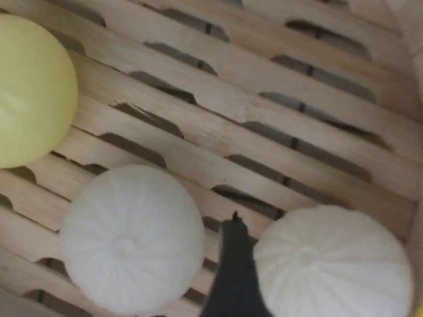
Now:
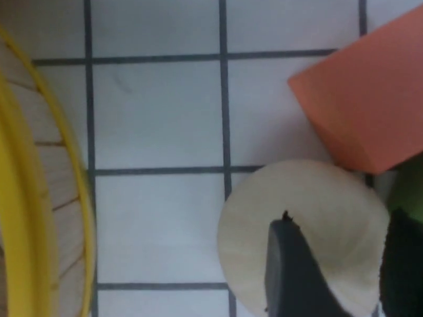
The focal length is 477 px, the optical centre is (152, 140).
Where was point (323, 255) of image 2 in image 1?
out of view
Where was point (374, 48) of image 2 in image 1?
out of view
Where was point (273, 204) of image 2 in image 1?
out of view
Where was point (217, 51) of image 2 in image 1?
out of view
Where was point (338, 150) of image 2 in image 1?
out of view
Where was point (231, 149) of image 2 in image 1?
out of view
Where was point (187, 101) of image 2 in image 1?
out of view
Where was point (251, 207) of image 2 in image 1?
out of view
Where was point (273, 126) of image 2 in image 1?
out of view
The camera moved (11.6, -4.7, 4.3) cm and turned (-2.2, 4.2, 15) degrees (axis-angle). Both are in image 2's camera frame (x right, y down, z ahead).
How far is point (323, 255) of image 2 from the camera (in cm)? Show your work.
Same point in image 1: out of view, so can't triangulate
Depth by eye ~ 12.7 cm
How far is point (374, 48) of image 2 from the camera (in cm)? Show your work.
Same point in image 1: out of view, so can't triangulate
Depth by eye ~ 13.7 cm
